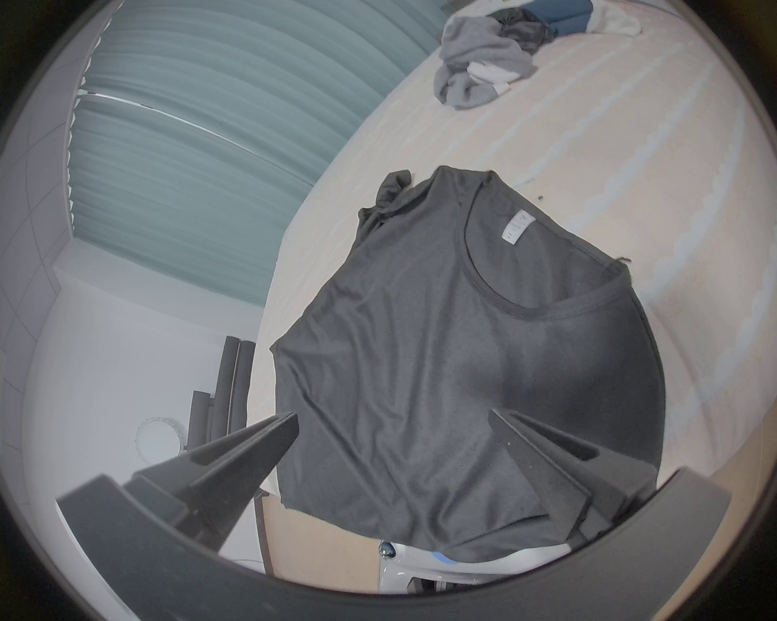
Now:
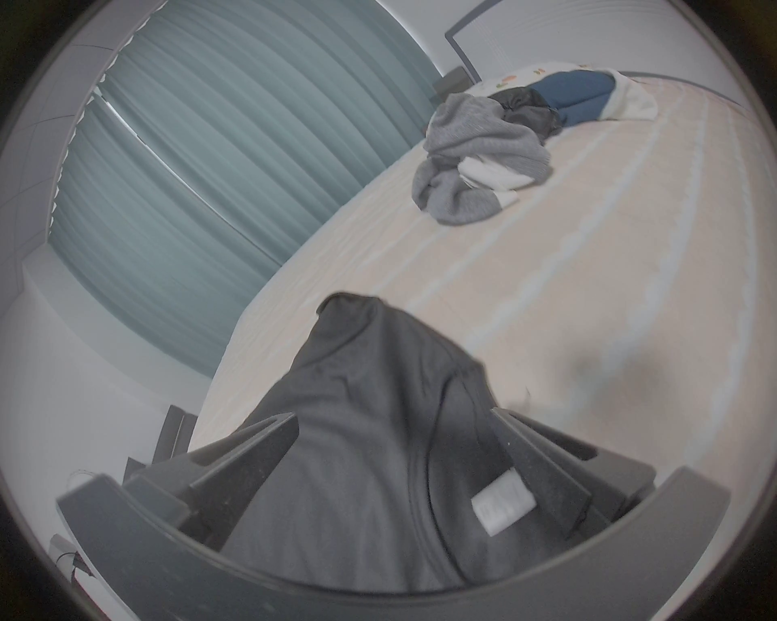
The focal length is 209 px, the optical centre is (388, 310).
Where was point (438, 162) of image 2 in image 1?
[452, 67]
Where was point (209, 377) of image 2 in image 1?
[261, 306]
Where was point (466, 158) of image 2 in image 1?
[472, 62]
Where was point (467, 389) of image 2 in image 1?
[473, 176]
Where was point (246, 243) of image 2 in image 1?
[277, 170]
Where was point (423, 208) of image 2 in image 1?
[443, 102]
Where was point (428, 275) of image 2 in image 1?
[450, 140]
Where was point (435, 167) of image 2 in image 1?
[450, 71]
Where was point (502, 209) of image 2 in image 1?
[498, 95]
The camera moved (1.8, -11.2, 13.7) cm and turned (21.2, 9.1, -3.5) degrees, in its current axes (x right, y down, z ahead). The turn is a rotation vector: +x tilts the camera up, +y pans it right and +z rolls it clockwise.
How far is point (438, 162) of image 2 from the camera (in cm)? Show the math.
Same point in image 1: (452, 67)
Lens distortion: too large to triangulate
Estimated depth ≈ 28.8 cm
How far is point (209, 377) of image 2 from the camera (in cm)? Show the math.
Same point in image 1: (261, 306)
Lens distortion: too large to triangulate
Estimated depth ≈ 183.4 cm
